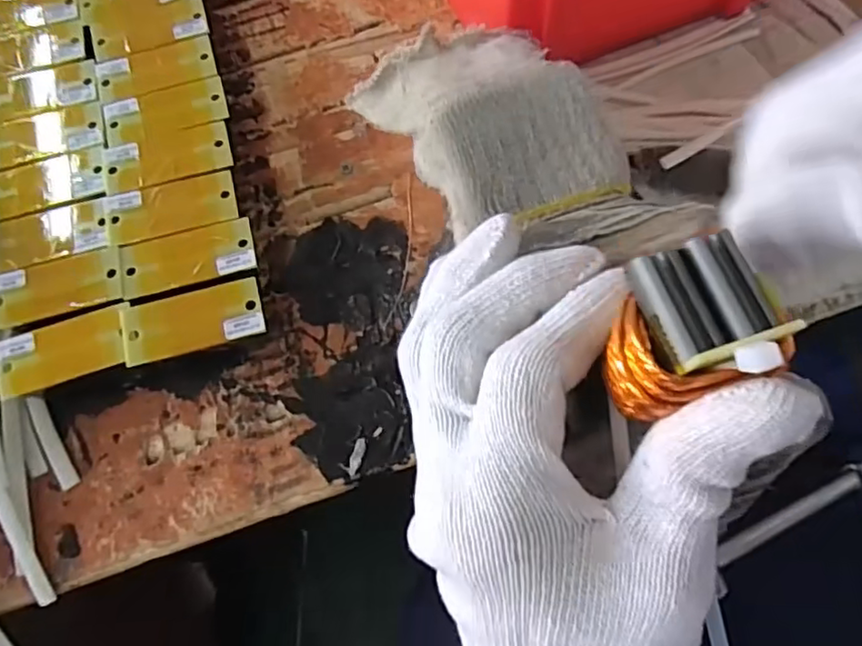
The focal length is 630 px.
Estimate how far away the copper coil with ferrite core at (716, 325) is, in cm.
16.8
